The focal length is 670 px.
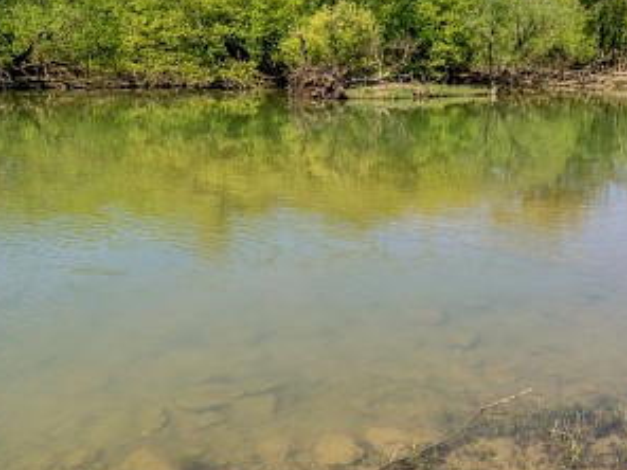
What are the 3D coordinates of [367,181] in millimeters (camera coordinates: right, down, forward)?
(1636, -1572, 19990)

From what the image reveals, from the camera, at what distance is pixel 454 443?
6626mm

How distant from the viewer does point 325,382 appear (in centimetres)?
789

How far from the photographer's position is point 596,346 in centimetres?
886

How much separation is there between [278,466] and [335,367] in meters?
2.15

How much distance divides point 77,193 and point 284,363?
36.8ft

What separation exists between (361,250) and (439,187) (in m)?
6.84

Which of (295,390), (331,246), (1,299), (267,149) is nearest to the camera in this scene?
(295,390)

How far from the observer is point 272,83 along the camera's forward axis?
61.5 meters

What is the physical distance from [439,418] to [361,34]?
47.3 m

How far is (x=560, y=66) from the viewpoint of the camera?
2632 inches

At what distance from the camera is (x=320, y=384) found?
7.84 metres

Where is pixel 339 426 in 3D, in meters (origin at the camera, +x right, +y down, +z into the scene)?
(0.29, 2.00, 6.93)

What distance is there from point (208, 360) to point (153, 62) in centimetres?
4968

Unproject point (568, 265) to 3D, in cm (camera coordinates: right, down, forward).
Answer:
(469, 58, 1221)

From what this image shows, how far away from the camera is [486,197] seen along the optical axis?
17818 mm

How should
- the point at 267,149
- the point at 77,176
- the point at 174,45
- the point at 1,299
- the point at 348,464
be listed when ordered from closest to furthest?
the point at 348,464 → the point at 1,299 → the point at 77,176 → the point at 267,149 → the point at 174,45

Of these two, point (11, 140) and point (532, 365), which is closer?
point (532, 365)

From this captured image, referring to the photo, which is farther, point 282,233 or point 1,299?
point 282,233

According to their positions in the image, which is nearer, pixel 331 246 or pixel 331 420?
pixel 331 420

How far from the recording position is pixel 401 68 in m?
61.6

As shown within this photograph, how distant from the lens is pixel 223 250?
12.9 meters

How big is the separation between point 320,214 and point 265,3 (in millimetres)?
43984
